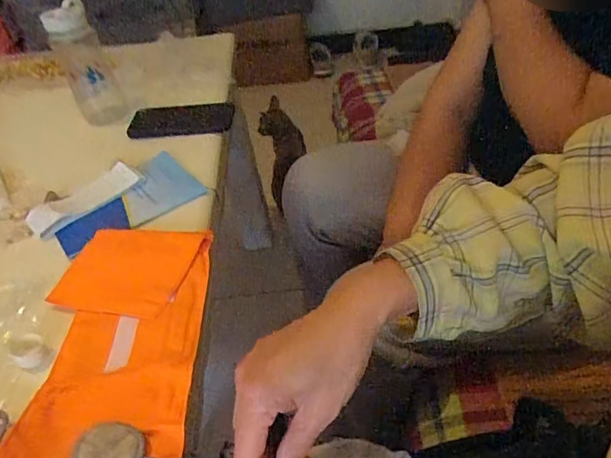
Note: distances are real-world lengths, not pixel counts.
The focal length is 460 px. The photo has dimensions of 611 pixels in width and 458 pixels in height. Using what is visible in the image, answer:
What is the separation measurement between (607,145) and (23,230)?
639mm

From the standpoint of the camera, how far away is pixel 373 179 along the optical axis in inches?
34.41

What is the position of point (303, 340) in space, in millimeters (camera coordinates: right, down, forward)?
(-1, 73, 307)

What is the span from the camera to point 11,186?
68.9cm

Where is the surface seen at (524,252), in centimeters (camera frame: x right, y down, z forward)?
(16.5, 1.8, 34.3)

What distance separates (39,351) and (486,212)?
417 millimetres

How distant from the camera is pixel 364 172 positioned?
86.3 centimetres

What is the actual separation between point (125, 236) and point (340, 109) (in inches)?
36.91

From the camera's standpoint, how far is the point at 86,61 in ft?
2.638

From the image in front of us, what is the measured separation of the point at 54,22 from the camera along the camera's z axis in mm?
739

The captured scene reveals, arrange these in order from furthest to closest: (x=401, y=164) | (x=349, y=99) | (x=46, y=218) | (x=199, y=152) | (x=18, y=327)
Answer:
(x=349, y=99) → (x=401, y=164) → (x=199, y=152) → (x=46, y=218) → (x=18, y=327)

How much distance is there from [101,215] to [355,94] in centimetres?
90.1

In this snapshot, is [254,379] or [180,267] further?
[180,267]

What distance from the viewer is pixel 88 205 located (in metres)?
0.633

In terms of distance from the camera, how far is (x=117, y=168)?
2.180 ft

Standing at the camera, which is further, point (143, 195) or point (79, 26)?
point (79, 26)

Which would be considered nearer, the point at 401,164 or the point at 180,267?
the point at 180,267

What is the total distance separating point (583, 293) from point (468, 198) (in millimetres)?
109

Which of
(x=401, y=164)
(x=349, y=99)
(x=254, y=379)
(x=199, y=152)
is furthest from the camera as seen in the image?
(x=349, y=99)

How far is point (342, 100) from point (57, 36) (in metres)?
0.778

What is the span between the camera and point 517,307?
0.383 meters

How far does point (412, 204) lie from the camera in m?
0.913

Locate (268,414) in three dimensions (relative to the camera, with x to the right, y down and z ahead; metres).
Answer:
(-0.023, 0.119, 0.300)
